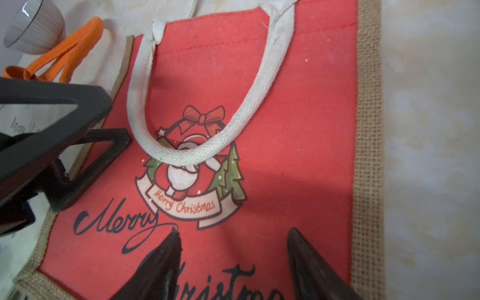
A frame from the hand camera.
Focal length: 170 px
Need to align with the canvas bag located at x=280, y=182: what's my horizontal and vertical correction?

right: 3.1 centimetres and up: 1.4 centimetres

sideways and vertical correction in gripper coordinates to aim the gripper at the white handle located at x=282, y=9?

right: 3.7 centimetres and up: 11.7 centimetres

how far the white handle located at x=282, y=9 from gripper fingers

15.9 centimetres

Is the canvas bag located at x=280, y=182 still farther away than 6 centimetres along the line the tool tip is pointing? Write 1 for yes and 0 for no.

0

